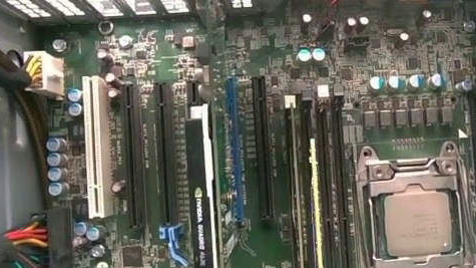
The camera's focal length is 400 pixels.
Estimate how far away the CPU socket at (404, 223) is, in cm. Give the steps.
Real size ≈ 7.5 cm
Edge pixels: (357, 225), (469, 221)
Size in the image = √((469 - 357)² + (225 - 221)²) = 112 px
Distance from the camera = focal length × real size / size in the image = 400 × 7.5 / 112 = 26.8 cm
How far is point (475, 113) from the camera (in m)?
0.264
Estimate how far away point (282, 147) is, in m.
0.259
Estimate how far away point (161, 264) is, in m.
0.252
